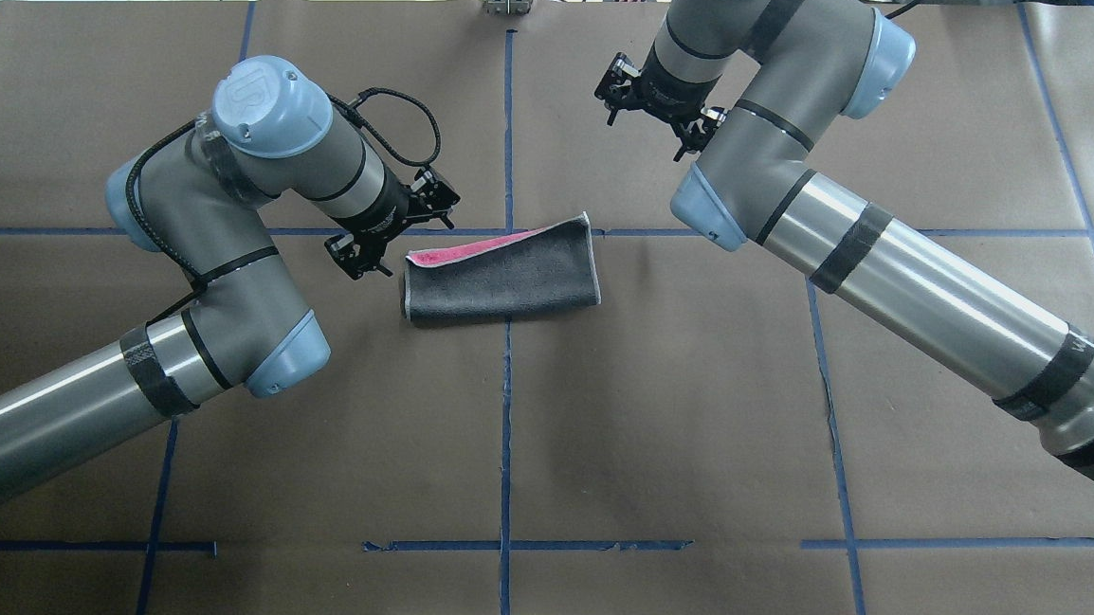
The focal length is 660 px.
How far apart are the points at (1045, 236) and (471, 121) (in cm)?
80.4
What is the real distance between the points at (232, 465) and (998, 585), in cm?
88.9
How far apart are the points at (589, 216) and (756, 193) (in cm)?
37.3
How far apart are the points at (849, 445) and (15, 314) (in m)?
1.057
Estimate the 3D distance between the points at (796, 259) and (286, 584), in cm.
62.9
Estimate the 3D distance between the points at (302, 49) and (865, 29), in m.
0.793
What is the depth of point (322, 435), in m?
0.797
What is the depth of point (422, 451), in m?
0.792
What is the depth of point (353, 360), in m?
0.831
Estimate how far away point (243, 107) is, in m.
0.490
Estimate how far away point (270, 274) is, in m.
0.545
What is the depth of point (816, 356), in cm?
83.6
